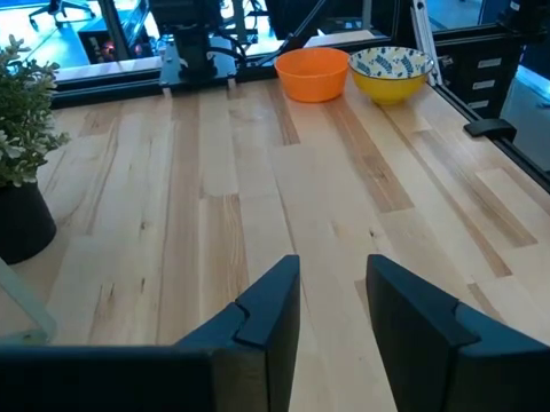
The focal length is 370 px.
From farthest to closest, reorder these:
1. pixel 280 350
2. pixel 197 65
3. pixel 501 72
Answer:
pixel 501 72 > pixel 197 65 > pixel 280 350

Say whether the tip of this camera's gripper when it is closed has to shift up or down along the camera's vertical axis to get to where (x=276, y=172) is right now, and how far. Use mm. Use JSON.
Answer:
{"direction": "up", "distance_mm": 60}

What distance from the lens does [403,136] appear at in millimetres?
472

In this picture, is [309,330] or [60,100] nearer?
[309,330]

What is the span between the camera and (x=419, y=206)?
373 mm

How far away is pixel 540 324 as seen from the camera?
263 millimetres

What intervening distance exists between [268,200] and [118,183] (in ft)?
0.617

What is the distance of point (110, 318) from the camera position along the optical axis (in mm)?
313

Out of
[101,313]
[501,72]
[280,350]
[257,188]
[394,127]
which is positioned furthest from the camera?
[501,72]

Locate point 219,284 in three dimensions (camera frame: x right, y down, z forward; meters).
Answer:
(-0.048, 0.068, 0.327)

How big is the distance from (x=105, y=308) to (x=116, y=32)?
2.048ft

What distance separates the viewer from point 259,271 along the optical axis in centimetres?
33.3

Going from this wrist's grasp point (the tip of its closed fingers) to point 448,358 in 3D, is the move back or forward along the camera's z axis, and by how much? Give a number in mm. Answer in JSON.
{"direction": "back", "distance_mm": 51}

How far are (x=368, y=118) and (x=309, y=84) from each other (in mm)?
101

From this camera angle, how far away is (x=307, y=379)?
0.839ft

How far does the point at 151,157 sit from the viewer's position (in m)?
0.493

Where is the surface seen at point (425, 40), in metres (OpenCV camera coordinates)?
(0.245, -0.270, 0.587)

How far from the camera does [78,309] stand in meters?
0.324

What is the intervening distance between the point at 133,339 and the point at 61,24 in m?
4.239

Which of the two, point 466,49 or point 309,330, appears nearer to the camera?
point 309,330

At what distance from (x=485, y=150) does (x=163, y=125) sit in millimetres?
439

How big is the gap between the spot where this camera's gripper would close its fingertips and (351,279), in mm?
217

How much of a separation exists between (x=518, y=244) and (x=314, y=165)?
0.754 ft

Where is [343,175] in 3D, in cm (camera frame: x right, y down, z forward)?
(7.9, -3.5, 42.4)

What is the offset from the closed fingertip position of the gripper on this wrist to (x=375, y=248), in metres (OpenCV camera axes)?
(0.075, 0.020, 0.229)

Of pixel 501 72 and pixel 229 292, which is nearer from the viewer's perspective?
pixel 229 292

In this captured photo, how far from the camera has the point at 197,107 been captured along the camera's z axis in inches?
23.29
